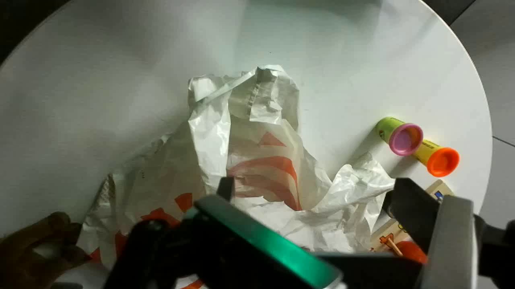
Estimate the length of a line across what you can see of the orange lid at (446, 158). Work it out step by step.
Real size ≈ 5.4 cm
Opposite edges: (431, 173), (455, 150)
Size in pixels = √((455 - 431)² + (173 - 150)²) = 33 px
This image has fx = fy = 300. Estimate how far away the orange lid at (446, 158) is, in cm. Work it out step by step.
Depth = focal length · real size / size in pixels = 300 · 5.4 / 33 = 49.1 cm
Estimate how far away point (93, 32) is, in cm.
37.1
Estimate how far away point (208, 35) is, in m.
0.395
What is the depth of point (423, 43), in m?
0.440
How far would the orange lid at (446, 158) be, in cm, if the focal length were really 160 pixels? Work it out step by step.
Depth = focal length · real size / size in pixels = 160 · 5.4 / 33 = 26.2 cm
